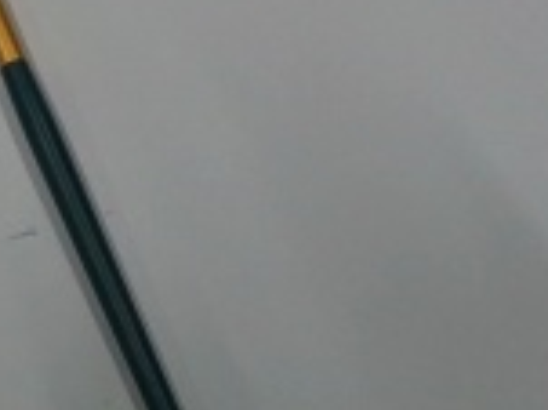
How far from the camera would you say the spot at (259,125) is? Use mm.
It's about 193 millimeters away.

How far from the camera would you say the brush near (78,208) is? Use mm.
It's about 172 millimeters away.

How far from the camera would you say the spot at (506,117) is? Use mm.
It's about 204 millimeters away.

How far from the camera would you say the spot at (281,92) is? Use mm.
It's about 199 millimeters away.

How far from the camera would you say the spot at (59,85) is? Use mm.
It's about 191 millimeters away.

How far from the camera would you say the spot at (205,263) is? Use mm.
It's about 176 millimeters away.

